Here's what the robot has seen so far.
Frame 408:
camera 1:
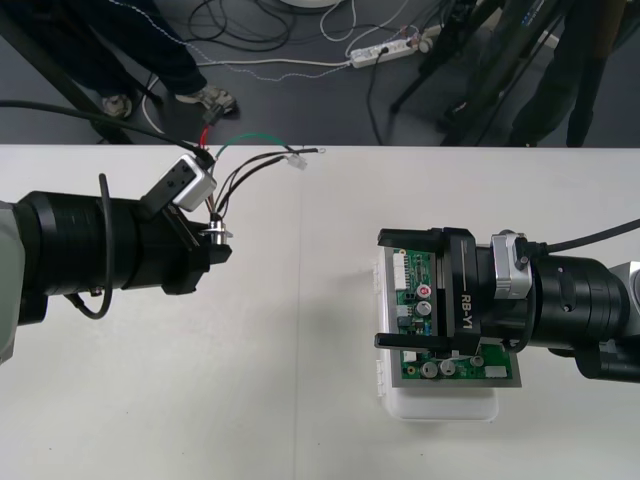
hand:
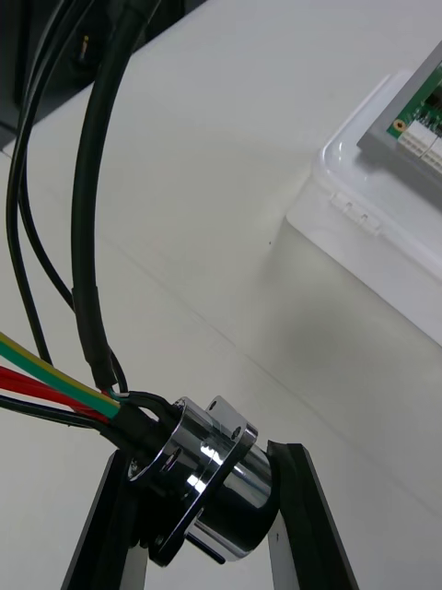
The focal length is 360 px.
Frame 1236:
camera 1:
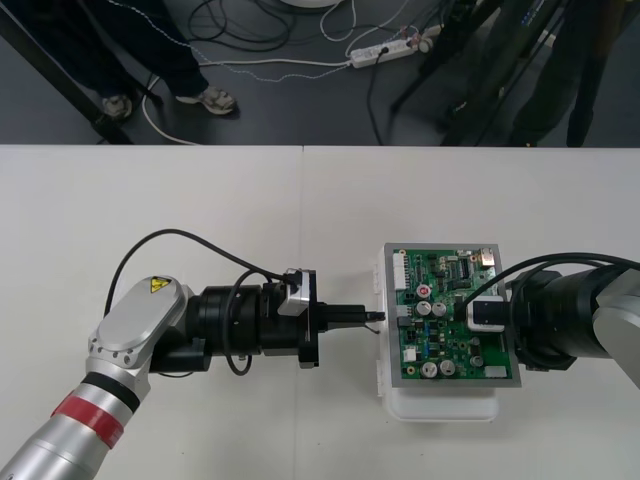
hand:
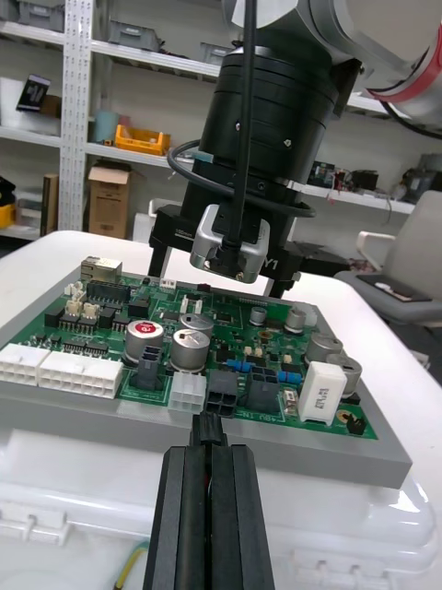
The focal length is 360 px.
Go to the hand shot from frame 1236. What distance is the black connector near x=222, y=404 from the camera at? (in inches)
5.8 inches from the camera.

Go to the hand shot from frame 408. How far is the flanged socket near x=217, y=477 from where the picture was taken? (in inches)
3.2 inches from the camera.

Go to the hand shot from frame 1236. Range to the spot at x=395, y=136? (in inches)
100.5 inches or so.

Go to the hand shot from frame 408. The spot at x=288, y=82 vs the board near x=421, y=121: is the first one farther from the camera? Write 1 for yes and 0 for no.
1

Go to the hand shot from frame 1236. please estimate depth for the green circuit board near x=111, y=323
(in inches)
Approximately 8.2 inches.

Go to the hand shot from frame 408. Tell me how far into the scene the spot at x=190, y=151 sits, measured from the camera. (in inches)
About 15.3 inches from the camera.

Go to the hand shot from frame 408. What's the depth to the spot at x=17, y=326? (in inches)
It's 12.2 inches away.

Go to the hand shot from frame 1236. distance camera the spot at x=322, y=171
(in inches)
91.4 inches.

